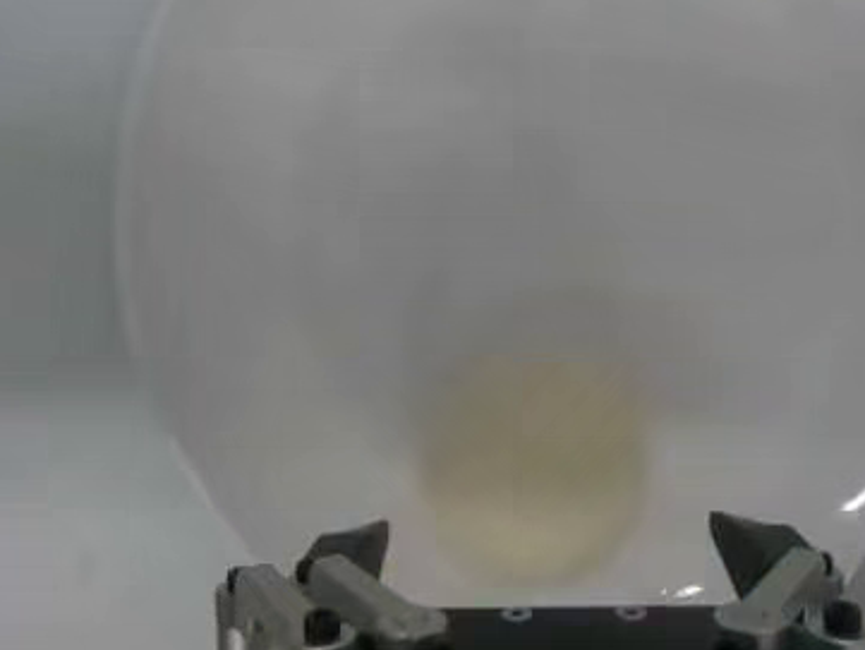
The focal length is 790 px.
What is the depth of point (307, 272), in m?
0.264
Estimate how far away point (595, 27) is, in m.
0.285
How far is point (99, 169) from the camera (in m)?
0.252
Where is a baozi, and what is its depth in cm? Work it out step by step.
Location: (533, 459)
Endpoints: (531, 582), (539, 361)
Size in pixels = √((539 - 531)² + (582 - 361)²) = 221 px
Real size ≈ 8.3 cm
Depth = focal length · real size / size in pixels = 790 · 8.3 / 221 = 29.7 cm
